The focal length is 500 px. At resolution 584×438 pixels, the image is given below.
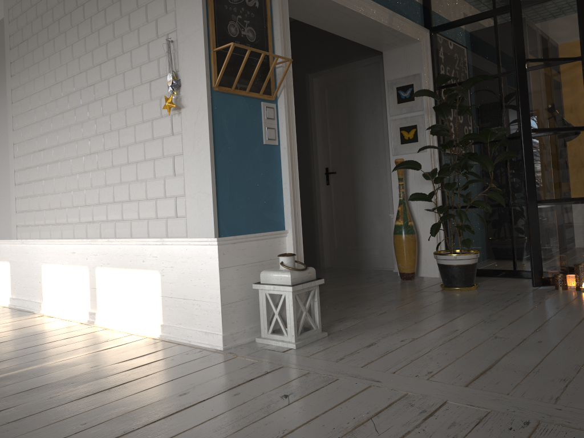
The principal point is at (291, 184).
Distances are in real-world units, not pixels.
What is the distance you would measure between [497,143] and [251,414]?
3.26 metres

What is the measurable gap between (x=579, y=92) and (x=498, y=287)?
1666mm

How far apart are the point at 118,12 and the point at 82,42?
0.49 meters

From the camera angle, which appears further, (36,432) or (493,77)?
(493,77)

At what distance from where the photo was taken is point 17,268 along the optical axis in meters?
4.44

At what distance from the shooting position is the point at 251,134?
298 cm

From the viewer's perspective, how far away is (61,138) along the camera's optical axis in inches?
151

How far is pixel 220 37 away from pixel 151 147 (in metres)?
0.79

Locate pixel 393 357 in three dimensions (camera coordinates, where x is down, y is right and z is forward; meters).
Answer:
(0.82, 0.48, 2.38)

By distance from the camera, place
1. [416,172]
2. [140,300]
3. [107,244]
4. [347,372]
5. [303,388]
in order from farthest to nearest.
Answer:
1. [416,172]
2. [107,244]
3. [140,300]
4. [347,372]
5. [303,388]

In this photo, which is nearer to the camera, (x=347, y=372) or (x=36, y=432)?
(x=36, y=432)

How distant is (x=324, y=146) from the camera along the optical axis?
5983mm

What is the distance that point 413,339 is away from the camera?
2.66 metres

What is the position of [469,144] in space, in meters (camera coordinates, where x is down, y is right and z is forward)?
(-0.34, 1.49, 4.25)

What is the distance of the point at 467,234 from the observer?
467 cm

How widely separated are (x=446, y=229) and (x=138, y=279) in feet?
9.53

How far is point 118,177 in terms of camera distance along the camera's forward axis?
10.9ft

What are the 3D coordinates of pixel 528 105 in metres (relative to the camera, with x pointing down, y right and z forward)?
(-0.61, 1.84, 3.92)

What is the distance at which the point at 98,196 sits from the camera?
349 centimetres

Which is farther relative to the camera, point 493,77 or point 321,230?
point 321,230

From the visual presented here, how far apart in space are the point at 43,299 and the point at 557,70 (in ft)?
14.8

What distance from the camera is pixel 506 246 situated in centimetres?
444

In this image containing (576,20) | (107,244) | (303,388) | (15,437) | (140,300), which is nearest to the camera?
(15,437)
